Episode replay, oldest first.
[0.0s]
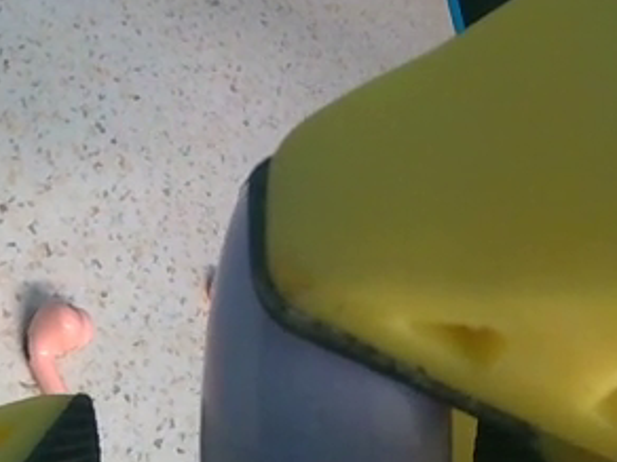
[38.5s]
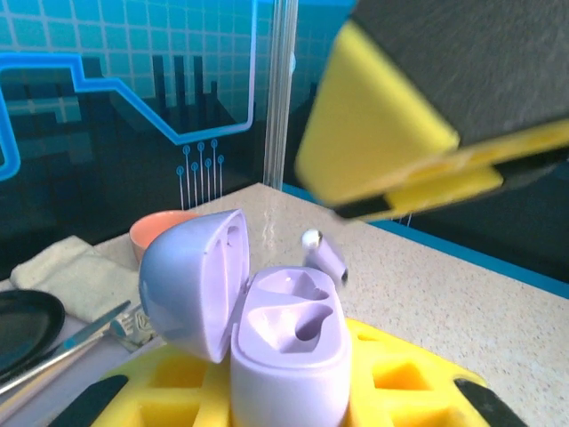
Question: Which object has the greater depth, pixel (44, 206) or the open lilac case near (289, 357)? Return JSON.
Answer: {"value": "pixel (44, 206)"}

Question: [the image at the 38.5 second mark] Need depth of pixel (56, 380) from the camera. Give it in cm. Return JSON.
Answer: {"value_cm": 35.1}

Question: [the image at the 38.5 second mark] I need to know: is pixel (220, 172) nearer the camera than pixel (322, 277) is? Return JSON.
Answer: {"value": false}

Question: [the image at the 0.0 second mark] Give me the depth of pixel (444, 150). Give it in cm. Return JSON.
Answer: {"value_cm": 5.7}

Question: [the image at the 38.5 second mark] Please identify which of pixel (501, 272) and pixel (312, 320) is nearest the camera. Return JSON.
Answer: {"value": "pixel (312, 320)"}

